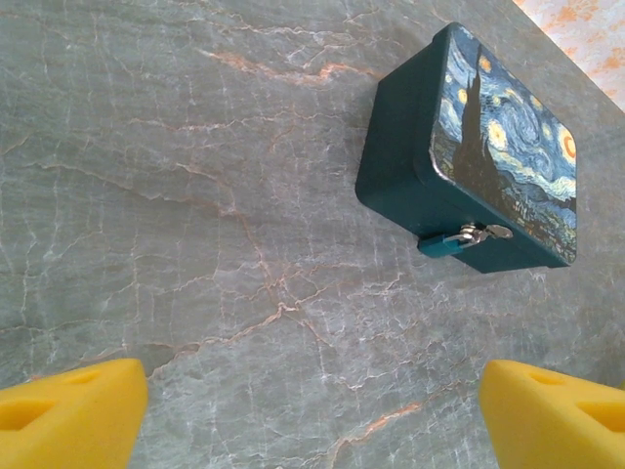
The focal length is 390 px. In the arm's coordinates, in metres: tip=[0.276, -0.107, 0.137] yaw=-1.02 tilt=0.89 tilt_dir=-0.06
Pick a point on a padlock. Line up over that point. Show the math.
Padlock: at (450, 246)
Spot straight below the gripper: (171, 353)
Gap right in the picture ≈ 0.197 m
Gap up in the picture ≈ 0.073 m
Picture right, in the arm's axes = (cos(yaw), sin(yaw)) = (cos(-1.02), sin(-1.02)) = (0.523, -0.852)
Picture up, in the arm's axes = (-sin(yaw), cos(yaw)) = (0.852, 0.523)
Move = gap right × picture right + gap up × picture up = 0.197 × (0.523, -0.852) + 0.073 × (0.852, 0.523) = (0.165, -0.130) m
Target = tip + move = (0.276, -0.107) + (0.165, -0.130) = (0.441, -0.237) m
Distance to move = √(0.165² + (-0.130)²) = 0.210 m
Lined up before the move (within 0.02 m)? 0.210 ≥ 0.02, so no
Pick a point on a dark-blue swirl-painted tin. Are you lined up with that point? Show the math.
Dark-blue swirl-painted tin: at (488, 147)
Spot straight below the gripper: (171, 353)
Gap right in the picture ≈ 0.180 m
Gap up in the picture ≈ 0.130 m
Picture right, in the arm's axes = (cos(yaw), sin(yaw)) = (cos(-1.02), sin(-1.02)) = (0.523, -0.852)
Picture up, in the arm's axes = (-sin(yaw), cos(yaw)) = (0.852, 0.523)
Move = gap right × picture right + gap up × picture up = 0.180 × (0.523, -0.852) + 0.130 × (0.852, 0.523) = (0.205, -0.085) m
Target = tip + move = (0.276, -0.107) + (0.205, -0.085) = (0.481, -0.192) m
Distance to move = √(0.205² + (-0.085)²) = 0.222 m
Lined up (within 0.02 m)? 0.222 ≥ 0.02, so no
